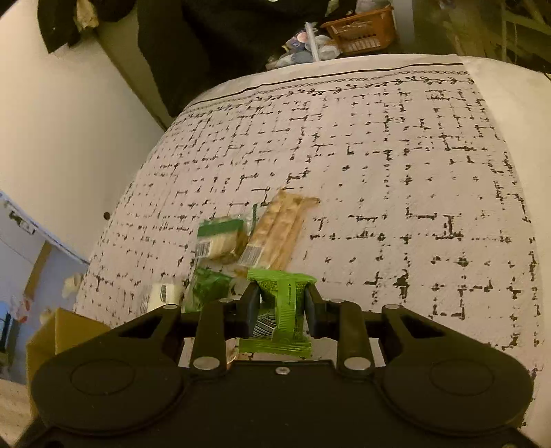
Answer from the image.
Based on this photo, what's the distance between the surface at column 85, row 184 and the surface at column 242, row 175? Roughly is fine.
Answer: 122 centimeters
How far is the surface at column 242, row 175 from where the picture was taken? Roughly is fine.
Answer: 31 centimeters
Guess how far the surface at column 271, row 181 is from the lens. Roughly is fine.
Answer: 29 centimeters
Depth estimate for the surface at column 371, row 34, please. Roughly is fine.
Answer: 37 centimeters
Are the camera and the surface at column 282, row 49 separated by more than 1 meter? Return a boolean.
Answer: false
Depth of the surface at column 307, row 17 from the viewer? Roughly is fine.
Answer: 48 centimeters
